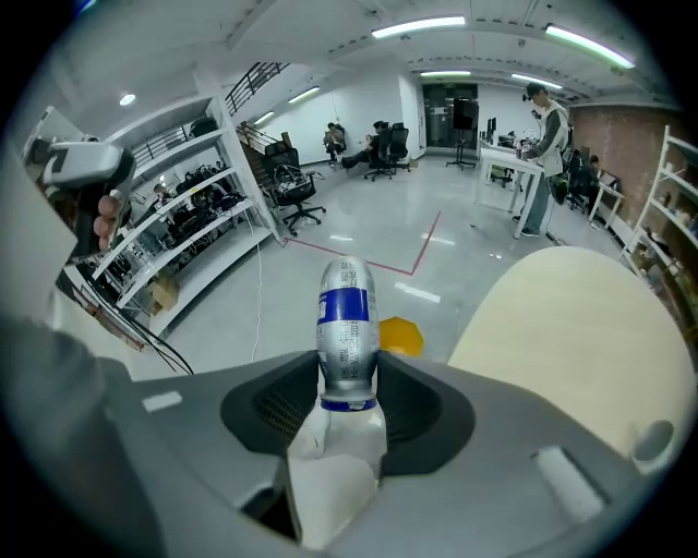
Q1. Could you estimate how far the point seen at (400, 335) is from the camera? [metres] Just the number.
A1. 0.77

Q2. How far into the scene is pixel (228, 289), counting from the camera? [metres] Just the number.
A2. 1.51

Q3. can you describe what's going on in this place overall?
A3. it's a bright indoor workspace with a shiny grey floor, white shelving full of gear and a few desks and office chairs. some people are sitting around in the back, and one is standing at a white table on the right. a gripper is holding a silver and blue item up close.

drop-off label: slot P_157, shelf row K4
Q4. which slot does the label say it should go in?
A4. it should go in slot P_157.

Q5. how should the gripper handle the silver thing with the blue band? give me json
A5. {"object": "silver item with a blue band", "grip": "gentle but firm, around the sides", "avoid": "squeezing hard enough to dent it", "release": "only once it is resting steadily on a surface"}

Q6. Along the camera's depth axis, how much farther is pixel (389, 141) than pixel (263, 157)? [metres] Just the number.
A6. 0.94

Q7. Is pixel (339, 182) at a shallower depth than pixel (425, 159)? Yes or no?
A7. Yes

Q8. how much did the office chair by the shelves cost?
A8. there's no way to tell the chair's price from this photo.

